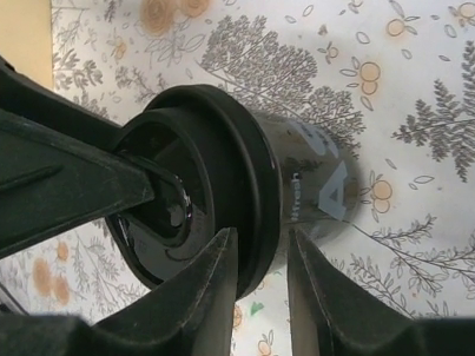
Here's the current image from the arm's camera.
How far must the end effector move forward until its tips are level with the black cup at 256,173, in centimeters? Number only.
2.2
